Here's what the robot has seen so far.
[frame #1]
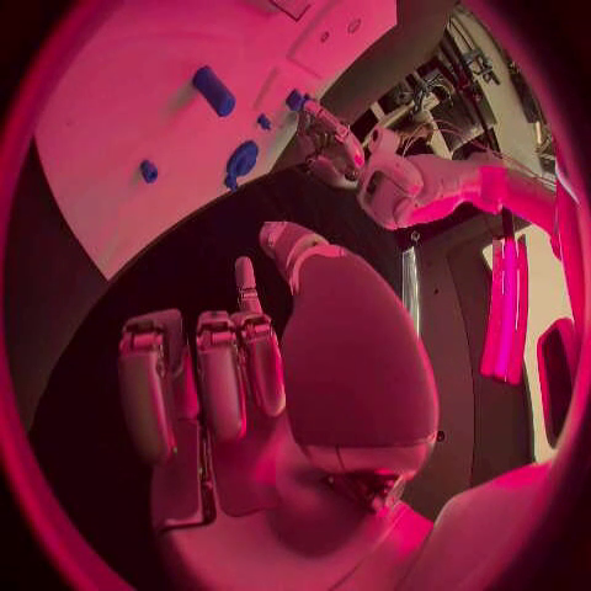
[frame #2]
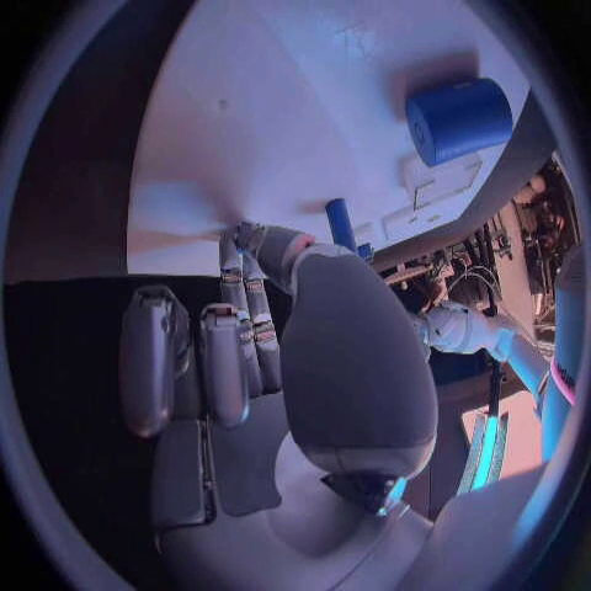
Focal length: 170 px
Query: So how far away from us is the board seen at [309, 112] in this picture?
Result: 6.0 cm
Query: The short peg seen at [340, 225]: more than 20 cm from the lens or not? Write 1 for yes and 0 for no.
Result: 0
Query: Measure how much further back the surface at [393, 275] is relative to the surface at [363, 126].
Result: 143.0 cm
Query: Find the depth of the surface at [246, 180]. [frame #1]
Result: 33.3 cm
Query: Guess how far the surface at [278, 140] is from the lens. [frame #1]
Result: 28.1 cm
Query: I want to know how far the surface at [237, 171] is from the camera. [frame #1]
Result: 23.6 cm
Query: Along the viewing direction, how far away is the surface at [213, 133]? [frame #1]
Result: 14.4 cm
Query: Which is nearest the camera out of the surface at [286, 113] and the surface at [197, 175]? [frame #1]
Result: The surface at [197, 175]
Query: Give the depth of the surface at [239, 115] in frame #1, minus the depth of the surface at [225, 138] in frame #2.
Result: 8.6 cm
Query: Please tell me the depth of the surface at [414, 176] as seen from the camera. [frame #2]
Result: 9.7 cm
